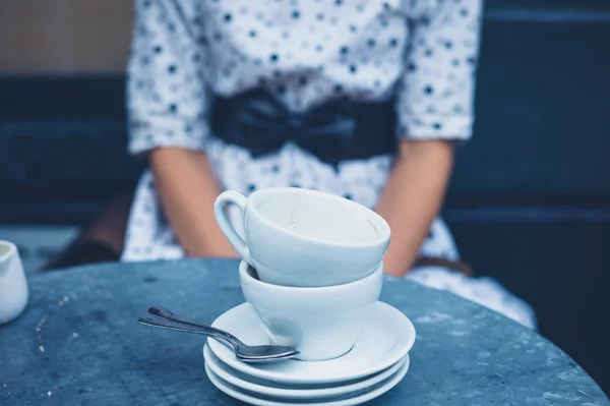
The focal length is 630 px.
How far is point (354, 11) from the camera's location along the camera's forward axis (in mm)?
1212

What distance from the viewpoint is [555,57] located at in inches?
64.7

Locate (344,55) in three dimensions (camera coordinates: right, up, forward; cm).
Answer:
(8, 28, 121)

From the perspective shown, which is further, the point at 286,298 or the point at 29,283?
the point at 29,283

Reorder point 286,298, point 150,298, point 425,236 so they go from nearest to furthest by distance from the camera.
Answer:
point 286,298 < point 150,298 < point 425,236

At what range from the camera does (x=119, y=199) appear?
5.20ft

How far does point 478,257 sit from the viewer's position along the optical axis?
177 centimetres

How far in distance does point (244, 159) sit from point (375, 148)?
0.28 metres

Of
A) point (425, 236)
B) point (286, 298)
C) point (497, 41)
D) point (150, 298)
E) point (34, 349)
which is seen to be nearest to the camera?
point (286, 298)

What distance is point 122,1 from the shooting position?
66.6 inches

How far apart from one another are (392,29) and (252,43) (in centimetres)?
28

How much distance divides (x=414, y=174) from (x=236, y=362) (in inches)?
29.0

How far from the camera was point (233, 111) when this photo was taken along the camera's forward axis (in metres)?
1.31

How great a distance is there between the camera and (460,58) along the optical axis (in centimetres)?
129

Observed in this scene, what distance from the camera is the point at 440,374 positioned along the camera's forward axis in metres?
0.60

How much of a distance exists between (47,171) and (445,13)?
3.78ft

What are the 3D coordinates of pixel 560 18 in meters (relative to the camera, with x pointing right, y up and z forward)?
(0.66, 0.48, 1.62)

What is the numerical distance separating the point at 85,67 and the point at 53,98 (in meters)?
0.12

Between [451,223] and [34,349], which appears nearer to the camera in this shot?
[34,349]

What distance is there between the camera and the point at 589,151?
5.60ft

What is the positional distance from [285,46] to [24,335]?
0.73 m

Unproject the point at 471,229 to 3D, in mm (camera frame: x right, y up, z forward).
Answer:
(466, -74, 1755)
